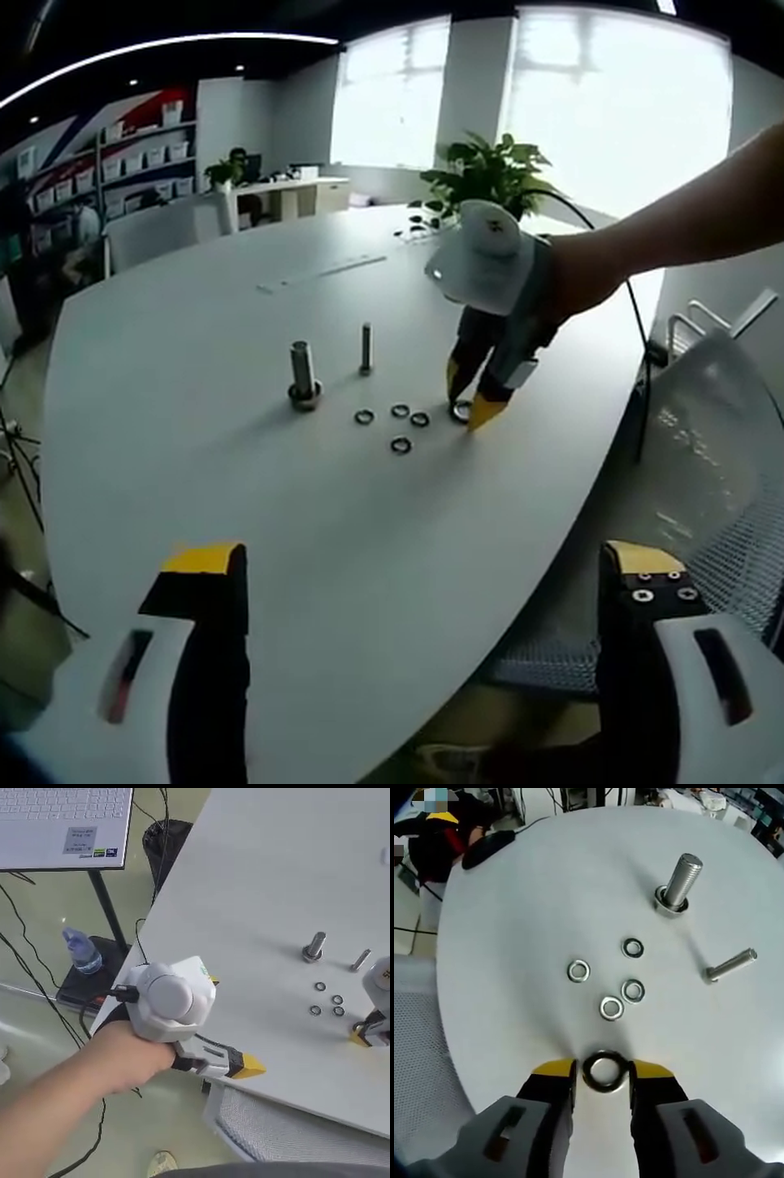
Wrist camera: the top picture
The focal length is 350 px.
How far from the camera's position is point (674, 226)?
18.0 cm

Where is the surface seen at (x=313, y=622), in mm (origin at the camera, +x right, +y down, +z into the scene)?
(-51, 145, 180)

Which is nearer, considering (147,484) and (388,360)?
(147,484)

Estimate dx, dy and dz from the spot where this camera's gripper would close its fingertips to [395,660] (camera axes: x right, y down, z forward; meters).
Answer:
(-0.011, 0.101, 0.050)

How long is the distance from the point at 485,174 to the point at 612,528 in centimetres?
98.2

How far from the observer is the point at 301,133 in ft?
11.588

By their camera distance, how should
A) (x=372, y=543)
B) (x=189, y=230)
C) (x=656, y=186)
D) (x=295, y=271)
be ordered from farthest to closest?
(x=656, y=186), (x=189, y=230), (x=295, y=271), (x=372, y=543)

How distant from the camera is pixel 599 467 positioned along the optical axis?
0.957ft

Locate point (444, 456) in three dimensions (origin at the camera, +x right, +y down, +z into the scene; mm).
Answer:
(47, 57, 300)

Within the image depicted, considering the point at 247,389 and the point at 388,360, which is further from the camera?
the point at 388,360

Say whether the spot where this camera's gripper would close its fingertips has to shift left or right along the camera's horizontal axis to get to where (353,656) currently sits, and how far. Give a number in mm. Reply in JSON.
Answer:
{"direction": "left", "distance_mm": 36}

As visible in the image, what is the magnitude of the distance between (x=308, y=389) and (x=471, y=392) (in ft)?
0.571

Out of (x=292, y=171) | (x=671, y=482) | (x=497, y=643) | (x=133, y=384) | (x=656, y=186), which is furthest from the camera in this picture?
(x=292, y=171)

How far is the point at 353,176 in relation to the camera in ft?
11.374

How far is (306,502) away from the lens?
0.255 metres

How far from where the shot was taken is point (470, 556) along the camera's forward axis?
0.224 m

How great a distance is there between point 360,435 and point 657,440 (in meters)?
0.337

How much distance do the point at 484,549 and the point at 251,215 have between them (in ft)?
11.790

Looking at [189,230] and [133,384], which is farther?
[189,230]

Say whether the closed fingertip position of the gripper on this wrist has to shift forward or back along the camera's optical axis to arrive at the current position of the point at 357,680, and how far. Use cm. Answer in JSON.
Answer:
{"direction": "forward", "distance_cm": 3.8}

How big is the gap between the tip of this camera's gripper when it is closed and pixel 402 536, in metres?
0.130

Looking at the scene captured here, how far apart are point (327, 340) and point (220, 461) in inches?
8.70

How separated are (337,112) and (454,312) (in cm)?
426.3

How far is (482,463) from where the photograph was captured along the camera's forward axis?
0.295 m

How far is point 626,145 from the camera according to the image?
1.663 metres

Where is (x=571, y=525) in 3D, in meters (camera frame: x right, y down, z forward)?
(0.147, 0.109, 0.242)

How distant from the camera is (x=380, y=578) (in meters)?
0.209
